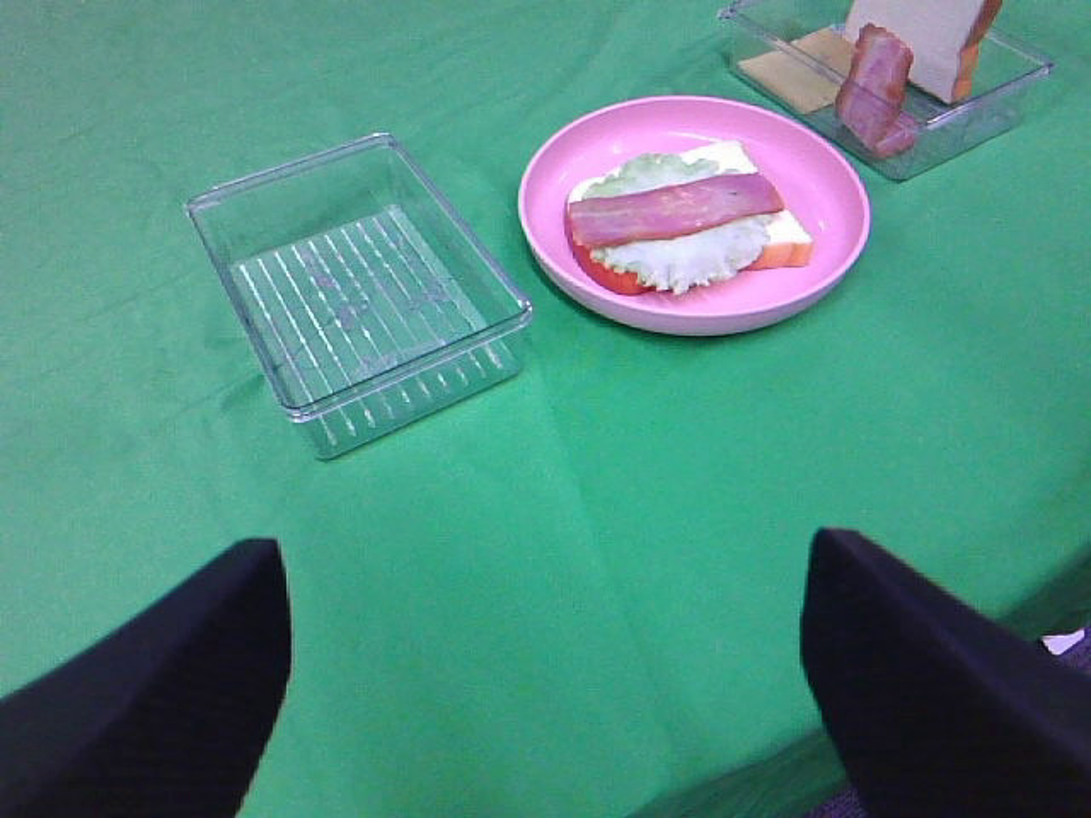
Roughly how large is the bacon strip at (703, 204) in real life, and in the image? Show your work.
True size ≈ 12.6 cm
Opposite edges: (571, 228), (775, 192)
Size in the image = √((775 - 571)² + (228 - 192)²) = 207 px
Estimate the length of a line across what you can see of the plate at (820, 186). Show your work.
True size ≈ 20.7 cm
Opposite edges: (520, 215), (870, 215)
Size in the image = 870 - 520 = 350 px
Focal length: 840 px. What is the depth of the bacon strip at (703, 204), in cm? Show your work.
Distance from the camera = focal length · true size / size in the image = 840 · 12.6 / 207 = 51.1 cm
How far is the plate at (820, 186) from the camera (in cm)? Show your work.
Distance from the camera = focal length · true size / size in the image = 840 · 20.7 / 350 = 49.7 cm
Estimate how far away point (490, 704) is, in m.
0.35
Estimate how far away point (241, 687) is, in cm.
10.2
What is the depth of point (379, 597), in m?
0.38
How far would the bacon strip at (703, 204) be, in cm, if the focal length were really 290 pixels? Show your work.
Distance from the camera = focal length · true size / size in the image = 290 · 12.6 / 207 = 17.7 cm
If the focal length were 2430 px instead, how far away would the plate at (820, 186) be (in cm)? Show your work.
Distance from the camera = focal length · true size / size in the image = 2430 · 20.7 / 350 = 143.7 cm
